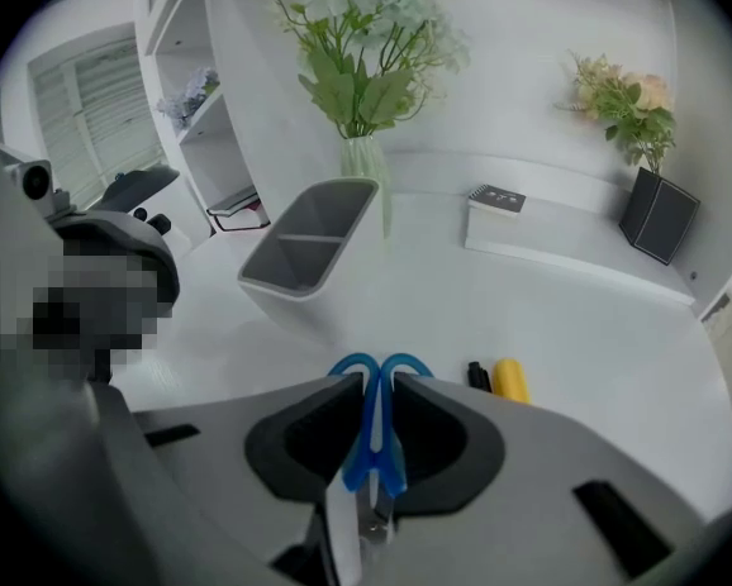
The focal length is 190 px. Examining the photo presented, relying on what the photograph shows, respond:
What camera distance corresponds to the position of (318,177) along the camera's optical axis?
1.148 feet

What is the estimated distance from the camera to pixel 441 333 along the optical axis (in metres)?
0.144

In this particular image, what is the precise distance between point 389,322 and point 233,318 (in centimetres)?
17.8

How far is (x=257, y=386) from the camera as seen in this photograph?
14.0 centimetres

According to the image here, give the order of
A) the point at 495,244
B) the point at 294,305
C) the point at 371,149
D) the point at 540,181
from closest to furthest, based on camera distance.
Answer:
the point at 294,305 → the point at 371,149 → the point at 495,244 → the point at 540,181

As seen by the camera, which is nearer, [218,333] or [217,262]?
[218,333]

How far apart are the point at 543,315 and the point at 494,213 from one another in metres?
0.171

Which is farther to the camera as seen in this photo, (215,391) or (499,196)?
(499,196)

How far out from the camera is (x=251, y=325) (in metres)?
0.187

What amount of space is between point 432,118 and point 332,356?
42.2 centimetres

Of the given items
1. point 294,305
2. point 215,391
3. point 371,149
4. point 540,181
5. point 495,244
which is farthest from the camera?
point 540,181

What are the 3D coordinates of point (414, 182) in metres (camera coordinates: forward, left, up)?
(0.358, -0.101, 0.233)

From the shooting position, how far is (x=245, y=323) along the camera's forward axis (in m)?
0.191

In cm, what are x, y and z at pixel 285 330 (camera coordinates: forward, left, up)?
(17.3, 7.6, -3.6)

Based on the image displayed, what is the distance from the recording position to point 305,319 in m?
0.127

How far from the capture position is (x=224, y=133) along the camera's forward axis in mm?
331

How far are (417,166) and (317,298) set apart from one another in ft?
1.204

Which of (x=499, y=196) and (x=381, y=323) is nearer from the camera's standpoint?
(x=381, y=323)

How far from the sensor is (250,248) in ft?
1.020

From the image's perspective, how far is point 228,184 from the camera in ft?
1.312

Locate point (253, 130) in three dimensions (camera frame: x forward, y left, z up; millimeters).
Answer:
(207, 171, 236)

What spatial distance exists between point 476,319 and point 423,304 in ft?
0.157

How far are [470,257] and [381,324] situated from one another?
0.130 meters
